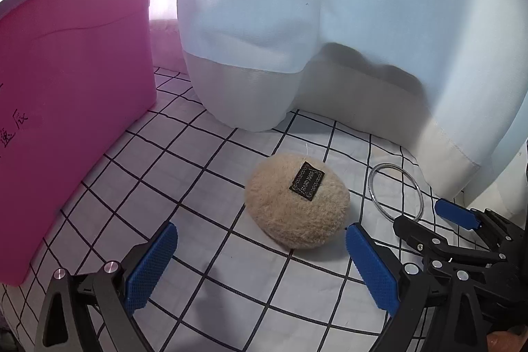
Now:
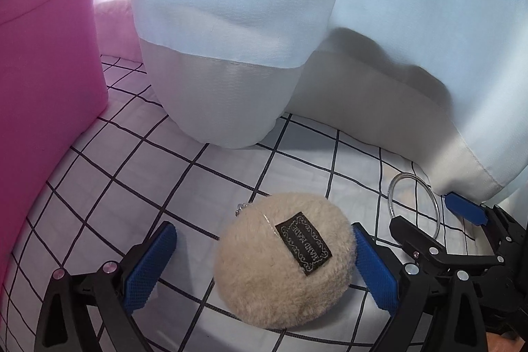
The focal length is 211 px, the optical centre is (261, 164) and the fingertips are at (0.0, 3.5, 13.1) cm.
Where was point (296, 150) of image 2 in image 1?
[301, 133]
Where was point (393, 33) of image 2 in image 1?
[369, 42]
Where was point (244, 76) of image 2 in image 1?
[262, 80]
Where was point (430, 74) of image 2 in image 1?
[403, 70]
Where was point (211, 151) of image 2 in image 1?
[239, 133]
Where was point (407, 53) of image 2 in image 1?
[381, 56]
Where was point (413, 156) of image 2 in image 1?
[400, 141]
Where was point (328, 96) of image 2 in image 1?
[325, 94]
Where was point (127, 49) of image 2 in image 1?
[166, 61]
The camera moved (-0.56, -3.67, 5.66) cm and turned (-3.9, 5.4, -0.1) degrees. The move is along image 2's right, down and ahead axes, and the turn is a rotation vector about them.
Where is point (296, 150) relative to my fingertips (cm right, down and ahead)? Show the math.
Match in image 1: (301, 133)
Lens distortion: small
Without the rotation = (301, 133) rotated by (3.9, -5.4, 0.1) degrees = (281, 119)
Shift in y = 119 - 150 = -31 px
Pixels from centre = 119 - 164 = -45 px
Depth = (focal length * move down - pixels from centre * move ahead) / shift = (211 * (-3.67) - (-45) * 5.66) / (-31) = (-774.37 - (-254.7)) / (-31) = -519.67 / (-31) = 16.8 cm
Right of the camera = (x - centre x) * depth / focal length = (296 - 261) * 16.8 / 211 = 2.8 cm
Down from the camera = (y - centre y) * depth / focal length = (150 - 164) * 16.8 / 211 = -1.1 cm
From the fingertips = (right, down, depth) - fingertips = (2.8, -1.1, 16.8) - (0.0, 3.5, 13.1) = (2.8, -4.6, 3.7) cm
Between the fingers? no
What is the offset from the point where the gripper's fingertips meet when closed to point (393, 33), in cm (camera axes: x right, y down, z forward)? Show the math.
Match in image 1: (369, 42)
Lens distortion: too large to triangulate
Depth: about 11.5 cm
Right of the camera: about 10.1 cm
Down from the camera: about -10.1 cm
From the fingertips = (right, down, depth) - fingertips = (10.1, -10.1, 11.5) - (0.0, 3.5, 13.1) = (10.1, -13.6, -1.6) cm
Between the fingers? no
